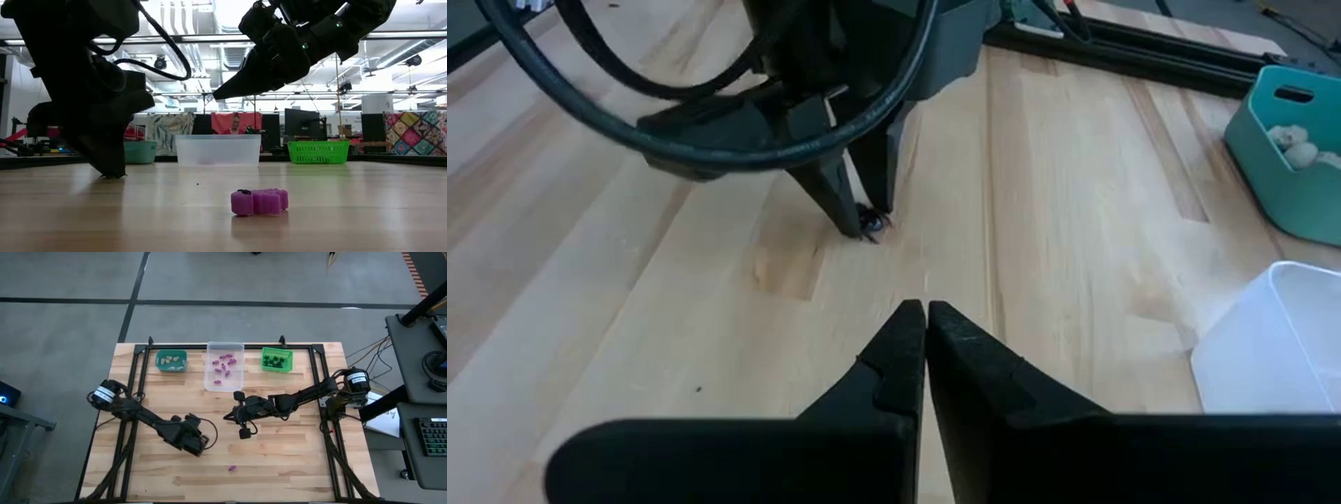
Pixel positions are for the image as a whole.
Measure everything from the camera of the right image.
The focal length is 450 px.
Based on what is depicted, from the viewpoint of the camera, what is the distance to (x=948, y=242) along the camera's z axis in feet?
0.902

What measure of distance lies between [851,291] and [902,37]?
0.416 feet

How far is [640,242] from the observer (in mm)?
241

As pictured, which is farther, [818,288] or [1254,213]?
[1254,213]

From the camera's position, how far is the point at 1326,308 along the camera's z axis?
224 mm

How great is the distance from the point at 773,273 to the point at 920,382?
0.185 meters

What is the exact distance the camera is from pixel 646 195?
0.858ft

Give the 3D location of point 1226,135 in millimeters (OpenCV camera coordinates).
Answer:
(295, -102, 394)

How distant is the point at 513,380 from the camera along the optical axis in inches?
7.40

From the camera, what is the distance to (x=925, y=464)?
193mm

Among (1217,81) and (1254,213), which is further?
(1217,81)

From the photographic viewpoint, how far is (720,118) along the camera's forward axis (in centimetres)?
16.5

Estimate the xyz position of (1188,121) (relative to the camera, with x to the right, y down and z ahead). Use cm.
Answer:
(27.6, -12.1, 41.8)

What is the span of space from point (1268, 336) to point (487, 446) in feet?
1.048

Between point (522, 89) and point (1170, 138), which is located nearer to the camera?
point (522, 89)

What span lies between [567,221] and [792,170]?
12.4 cm

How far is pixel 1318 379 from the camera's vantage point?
0.169 meters

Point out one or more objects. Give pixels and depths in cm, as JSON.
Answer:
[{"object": "spider", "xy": [871, 222], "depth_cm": 27.3}]
